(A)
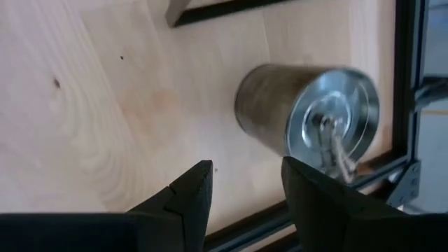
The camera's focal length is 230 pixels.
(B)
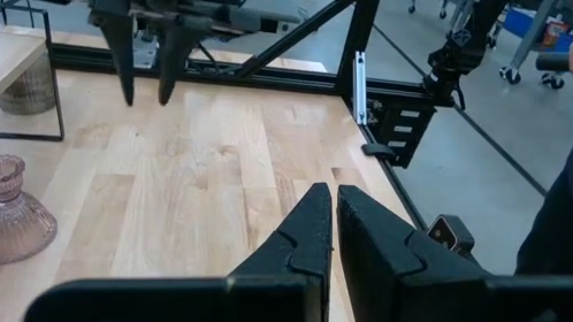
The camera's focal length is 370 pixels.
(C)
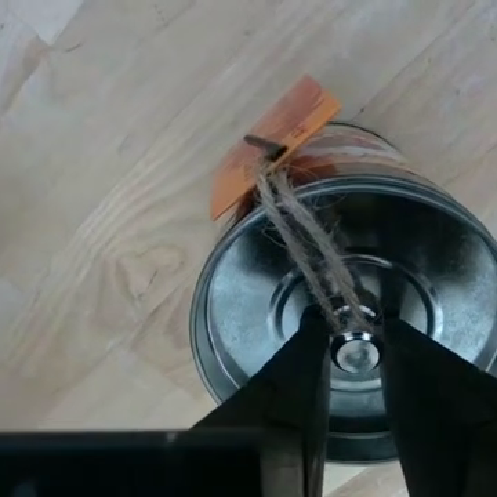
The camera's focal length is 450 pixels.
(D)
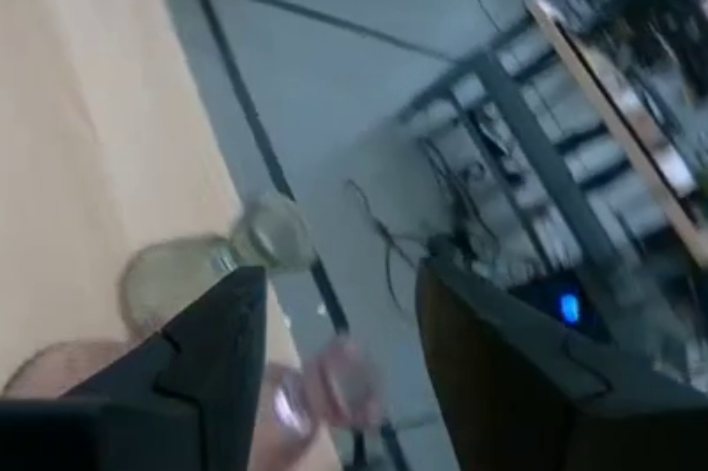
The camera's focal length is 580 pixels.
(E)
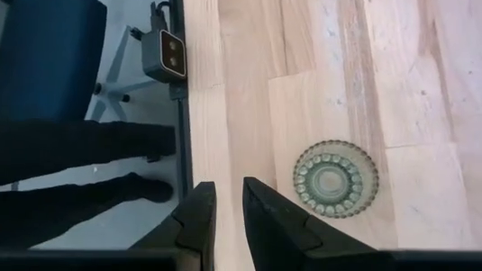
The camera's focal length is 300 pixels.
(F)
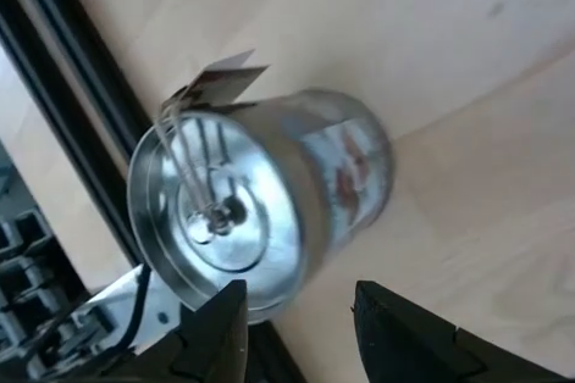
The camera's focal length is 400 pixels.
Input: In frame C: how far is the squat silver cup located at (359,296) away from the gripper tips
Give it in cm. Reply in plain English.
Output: Distance is 1.7 cm.
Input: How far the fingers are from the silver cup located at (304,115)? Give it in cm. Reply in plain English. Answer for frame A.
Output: About 6.3 cm.
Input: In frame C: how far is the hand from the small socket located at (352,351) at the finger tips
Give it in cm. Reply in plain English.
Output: 1.6 cm in a straight line.
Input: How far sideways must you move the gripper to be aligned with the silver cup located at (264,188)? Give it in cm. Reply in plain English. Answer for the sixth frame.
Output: Roughly 0.9 cm left for the silver cup located at (264,188).
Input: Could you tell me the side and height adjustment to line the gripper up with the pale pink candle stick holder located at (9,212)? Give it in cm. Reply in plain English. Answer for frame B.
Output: 28.1 cm left and 13.5 cm down should do it.
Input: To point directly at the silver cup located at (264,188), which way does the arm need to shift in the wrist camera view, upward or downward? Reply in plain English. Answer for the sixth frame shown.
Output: Looks like up.
